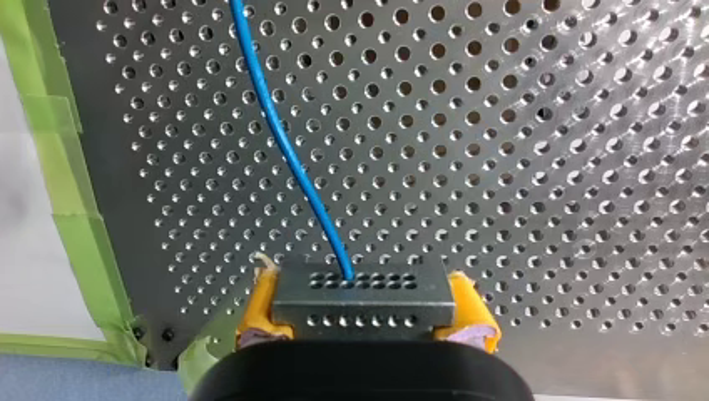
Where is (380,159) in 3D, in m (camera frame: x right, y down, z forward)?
(0.015, -0.036, 0.325)

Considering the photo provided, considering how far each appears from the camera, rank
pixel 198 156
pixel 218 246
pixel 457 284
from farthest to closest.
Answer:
1. pixel 218 246
2. pixel 198 156
3. pixel 457 284

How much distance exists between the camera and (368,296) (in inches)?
4.41

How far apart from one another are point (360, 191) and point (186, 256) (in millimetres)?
151

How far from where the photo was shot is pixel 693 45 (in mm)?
266

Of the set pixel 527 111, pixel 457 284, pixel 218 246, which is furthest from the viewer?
pixel 218 246

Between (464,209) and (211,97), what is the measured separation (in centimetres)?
18.0

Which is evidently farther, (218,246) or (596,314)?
(218,246)

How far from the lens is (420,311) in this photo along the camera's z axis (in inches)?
4.35

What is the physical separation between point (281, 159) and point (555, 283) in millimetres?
203

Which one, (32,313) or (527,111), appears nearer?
(527,111)

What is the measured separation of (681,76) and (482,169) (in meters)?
0.12

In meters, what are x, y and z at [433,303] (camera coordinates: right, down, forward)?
(0.017, 0.019, 0.110)

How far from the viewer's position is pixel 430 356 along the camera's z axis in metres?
0.08

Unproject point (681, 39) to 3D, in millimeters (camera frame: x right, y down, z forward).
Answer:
(171, -92, 265)

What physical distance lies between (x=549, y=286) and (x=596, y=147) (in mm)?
100

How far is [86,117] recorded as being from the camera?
0.35 m

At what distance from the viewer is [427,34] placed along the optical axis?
0.29 m

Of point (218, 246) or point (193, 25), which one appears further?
point (218, 246)

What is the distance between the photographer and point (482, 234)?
33.5cm

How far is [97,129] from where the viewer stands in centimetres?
35.4

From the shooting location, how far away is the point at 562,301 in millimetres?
347

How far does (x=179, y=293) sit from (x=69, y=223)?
10.0 centimetres
